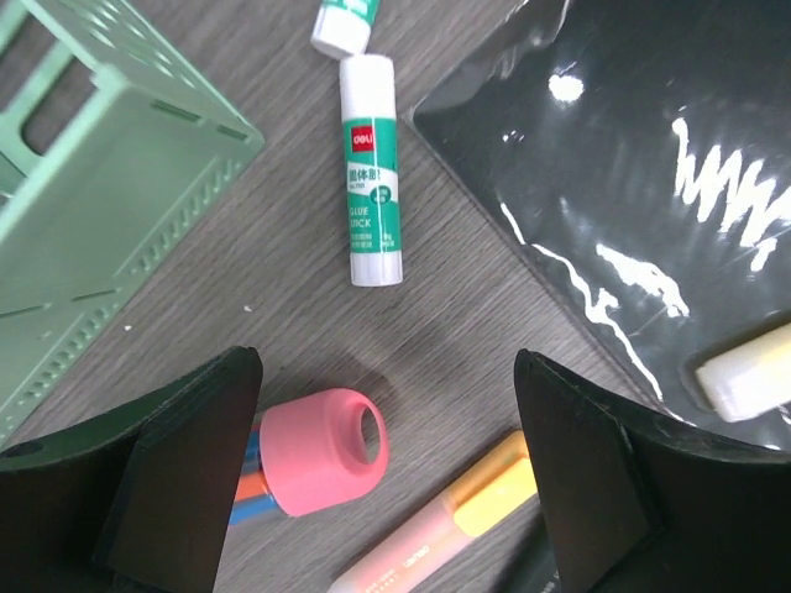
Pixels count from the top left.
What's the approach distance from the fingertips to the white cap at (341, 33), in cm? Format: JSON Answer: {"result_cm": 9.5}
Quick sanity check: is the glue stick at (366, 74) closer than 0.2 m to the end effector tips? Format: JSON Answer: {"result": true}
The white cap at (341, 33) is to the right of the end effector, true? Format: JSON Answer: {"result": false}
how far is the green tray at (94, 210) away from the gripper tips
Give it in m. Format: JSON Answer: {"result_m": 0.093}
